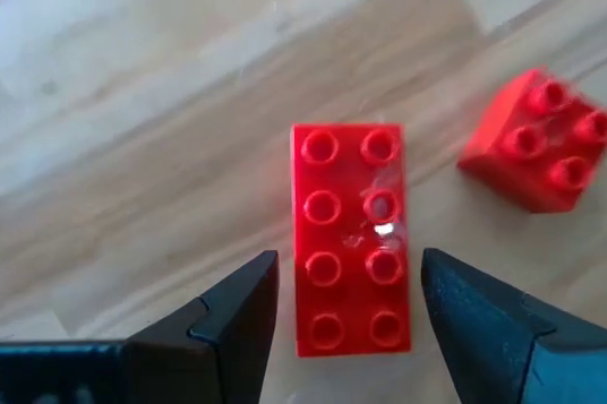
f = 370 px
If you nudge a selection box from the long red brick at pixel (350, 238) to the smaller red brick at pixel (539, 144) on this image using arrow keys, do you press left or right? Right
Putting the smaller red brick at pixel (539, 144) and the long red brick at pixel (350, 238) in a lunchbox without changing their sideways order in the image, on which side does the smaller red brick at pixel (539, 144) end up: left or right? Right
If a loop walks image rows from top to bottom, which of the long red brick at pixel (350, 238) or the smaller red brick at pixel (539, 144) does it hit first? The smaller red brick
